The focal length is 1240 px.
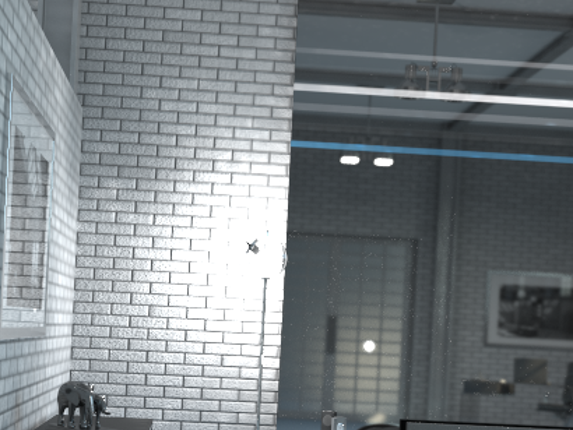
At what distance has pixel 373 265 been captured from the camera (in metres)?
7.72

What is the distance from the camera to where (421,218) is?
25.5 feet

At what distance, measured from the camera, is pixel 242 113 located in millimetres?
7892

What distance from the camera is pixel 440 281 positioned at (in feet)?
25.4

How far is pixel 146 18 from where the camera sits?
790cm

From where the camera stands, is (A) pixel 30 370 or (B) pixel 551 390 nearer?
(A) pixel 30 370

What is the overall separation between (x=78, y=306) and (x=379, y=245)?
1.91 metres

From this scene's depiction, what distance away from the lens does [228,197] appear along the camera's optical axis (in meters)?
7.84

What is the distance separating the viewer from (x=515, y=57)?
7900mm

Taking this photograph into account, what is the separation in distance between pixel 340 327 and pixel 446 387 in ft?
2.51

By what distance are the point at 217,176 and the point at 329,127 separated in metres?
0.76

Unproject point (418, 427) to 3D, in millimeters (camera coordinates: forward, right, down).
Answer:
(7505, 809, 1301)

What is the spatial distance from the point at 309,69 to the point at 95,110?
1356 millimetres

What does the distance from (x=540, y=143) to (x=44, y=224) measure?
3.39m

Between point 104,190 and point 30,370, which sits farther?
point 104,190

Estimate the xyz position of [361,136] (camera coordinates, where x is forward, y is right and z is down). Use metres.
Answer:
(7.78, 0.46, -0.48)

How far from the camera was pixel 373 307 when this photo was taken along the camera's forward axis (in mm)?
7693

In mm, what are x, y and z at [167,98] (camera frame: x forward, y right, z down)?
(7865, -749, -725)

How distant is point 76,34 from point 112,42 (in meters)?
0.36

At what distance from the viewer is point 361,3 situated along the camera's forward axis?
7857 mm
